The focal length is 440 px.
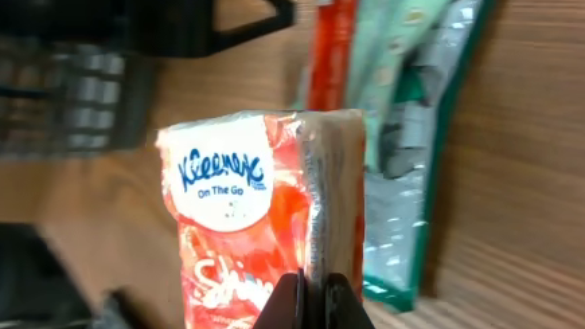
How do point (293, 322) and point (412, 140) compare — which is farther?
point (412, 140)

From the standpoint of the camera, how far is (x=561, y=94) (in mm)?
211

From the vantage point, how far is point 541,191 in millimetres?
216

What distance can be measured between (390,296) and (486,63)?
146 millimetres

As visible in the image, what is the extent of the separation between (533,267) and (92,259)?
59.9 centimetres

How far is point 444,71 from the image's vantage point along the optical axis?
0.240 m

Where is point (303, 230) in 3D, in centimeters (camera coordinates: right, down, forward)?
(0.3, 1.5, 10.0)

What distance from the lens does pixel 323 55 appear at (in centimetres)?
26.9

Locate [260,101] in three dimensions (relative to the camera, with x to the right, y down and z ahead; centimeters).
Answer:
(-2.8, -5.7, 38.9)

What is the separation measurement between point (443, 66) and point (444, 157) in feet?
0.178

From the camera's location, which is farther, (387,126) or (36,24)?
(387,126)

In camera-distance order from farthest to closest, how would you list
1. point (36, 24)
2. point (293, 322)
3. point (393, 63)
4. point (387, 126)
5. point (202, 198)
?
point (387, 126)
point (393, 63)
point (36, 24)
point (202, 198)
point (293, 322)

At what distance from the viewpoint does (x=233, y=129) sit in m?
0.109

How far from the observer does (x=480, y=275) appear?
0.773ft

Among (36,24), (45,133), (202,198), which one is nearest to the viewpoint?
(202,198)

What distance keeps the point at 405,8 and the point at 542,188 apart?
12.3 centimetres

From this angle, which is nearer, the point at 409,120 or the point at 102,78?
the point at 409,120

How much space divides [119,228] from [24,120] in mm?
186

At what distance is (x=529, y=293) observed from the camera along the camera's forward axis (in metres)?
0.217

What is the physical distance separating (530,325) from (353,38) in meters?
0.184

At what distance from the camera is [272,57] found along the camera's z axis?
15.04 inches

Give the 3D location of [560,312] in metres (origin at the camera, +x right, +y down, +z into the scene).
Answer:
(0.129, 0.071, 0.207)

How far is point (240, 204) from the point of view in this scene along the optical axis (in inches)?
4.36
